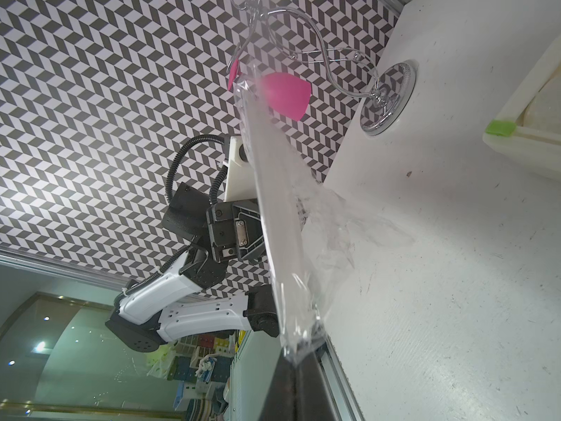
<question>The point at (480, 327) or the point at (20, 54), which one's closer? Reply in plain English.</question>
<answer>Depth-wise, of the point at (20, 54) and the point at (480, 327), the nearer is the point at (480, 327).</answer>
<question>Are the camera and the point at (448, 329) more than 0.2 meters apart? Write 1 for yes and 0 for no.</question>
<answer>1</answer>
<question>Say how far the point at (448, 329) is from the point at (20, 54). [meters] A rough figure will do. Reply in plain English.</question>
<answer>The distance from the point at (448, 329) to the point at (20, 54) is 0.87 meters.</answer>
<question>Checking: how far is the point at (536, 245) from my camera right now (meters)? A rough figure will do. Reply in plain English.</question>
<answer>The camera depth at the point at (536, 245) is 0.23 meters.</answer>
